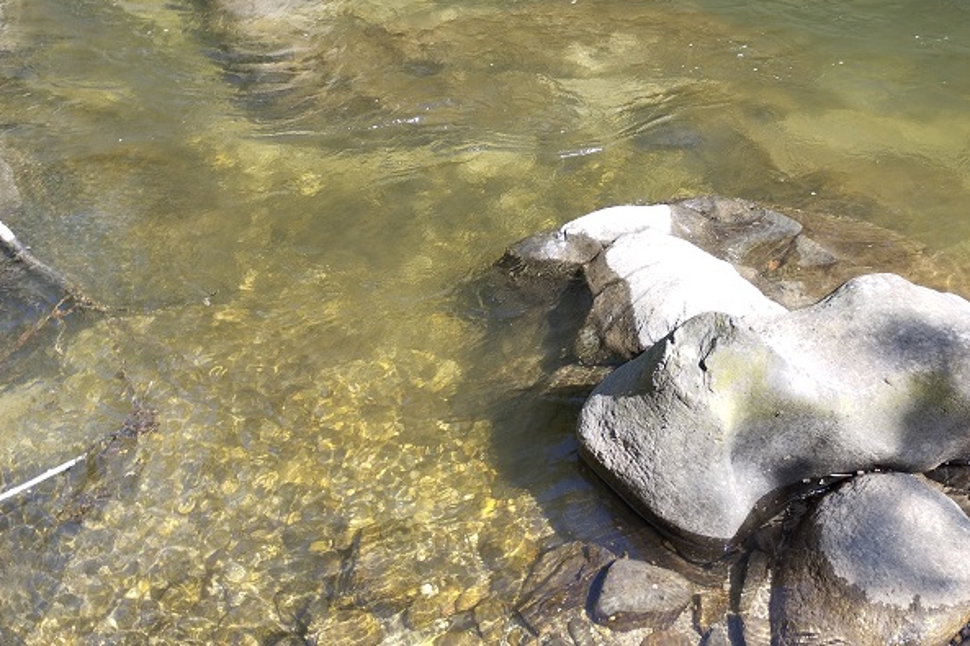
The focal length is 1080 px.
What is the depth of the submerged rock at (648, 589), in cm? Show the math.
Edges: (592, 593), (694, 593)
Physical span ≈ 25.5 cm
Apparent span = 694 − 592 = 102 px
Depth = focal length × physical span ÷ apparent span = 1080 × 25.5 ÷ 102 = 270.0 cm
